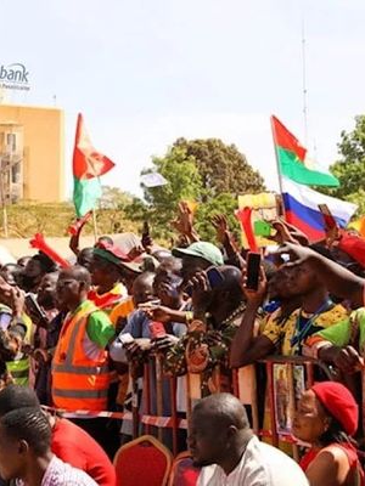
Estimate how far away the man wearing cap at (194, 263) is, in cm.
788.3
